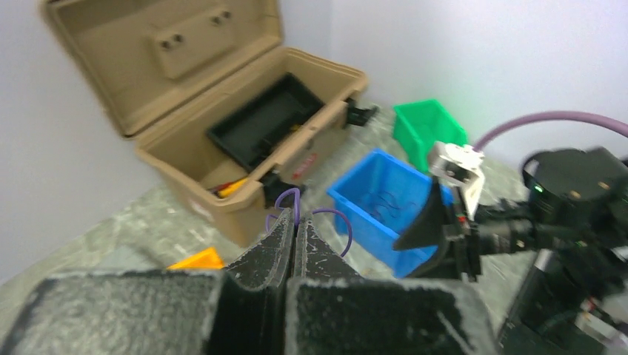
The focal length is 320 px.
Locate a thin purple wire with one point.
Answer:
(284, 194)

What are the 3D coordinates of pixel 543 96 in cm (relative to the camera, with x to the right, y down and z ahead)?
(47.6, -17.2, 65.4)

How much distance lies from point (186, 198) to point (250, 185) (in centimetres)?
17.5

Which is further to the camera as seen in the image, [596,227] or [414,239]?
[414,239]

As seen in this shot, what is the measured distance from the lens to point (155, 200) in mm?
699

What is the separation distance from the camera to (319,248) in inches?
3.81

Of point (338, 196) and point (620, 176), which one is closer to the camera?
point (620, 176)

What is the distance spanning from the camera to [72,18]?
43.9cm

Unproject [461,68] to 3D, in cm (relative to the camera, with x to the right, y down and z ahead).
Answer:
(34.3, -25.9, 73.8)

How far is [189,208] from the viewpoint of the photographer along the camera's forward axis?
25.58 inches

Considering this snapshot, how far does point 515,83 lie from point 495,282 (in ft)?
1.369

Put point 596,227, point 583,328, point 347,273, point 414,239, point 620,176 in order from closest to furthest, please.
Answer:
point 347,273, point 620,176, point 596,227, point 414,239, point 583,328

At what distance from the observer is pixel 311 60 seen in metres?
0.759

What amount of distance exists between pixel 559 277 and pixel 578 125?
32.9 centimetres

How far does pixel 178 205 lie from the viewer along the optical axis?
690 mm

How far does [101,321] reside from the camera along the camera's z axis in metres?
0.031

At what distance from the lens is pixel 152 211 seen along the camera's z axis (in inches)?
26.73

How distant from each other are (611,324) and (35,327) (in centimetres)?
73.6
